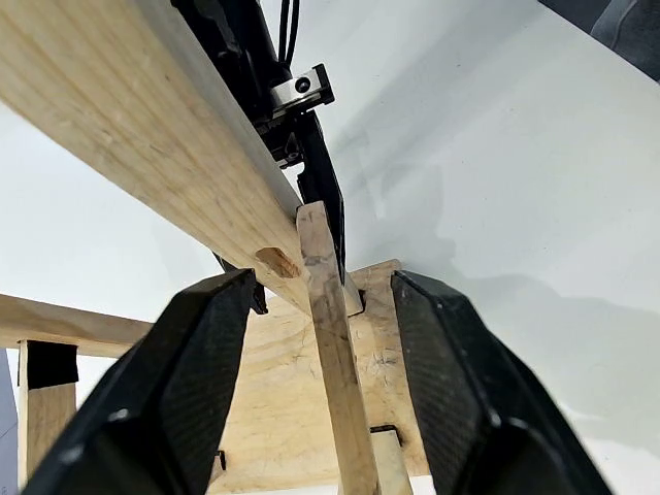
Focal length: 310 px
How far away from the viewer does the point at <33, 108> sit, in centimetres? Looks like 6.2 cm.
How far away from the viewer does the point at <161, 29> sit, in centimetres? Looks like 6.1 cm.
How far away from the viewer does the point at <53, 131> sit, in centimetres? Looks like 6.7 cm.
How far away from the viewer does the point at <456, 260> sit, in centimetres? Looks like 23.0 cm.
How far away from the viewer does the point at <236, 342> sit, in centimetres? Looks like 8.7 cm.
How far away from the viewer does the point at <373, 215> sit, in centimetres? Looks like 26.1 cm.
